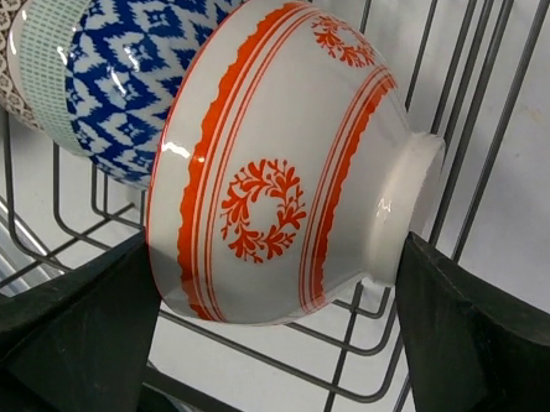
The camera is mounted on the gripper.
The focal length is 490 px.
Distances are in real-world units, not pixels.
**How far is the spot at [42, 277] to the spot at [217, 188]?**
approx. 36.4 cm

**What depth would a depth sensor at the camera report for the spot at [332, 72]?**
approx. 12.3 cm

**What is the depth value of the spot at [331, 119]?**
approx. 12.0 cm

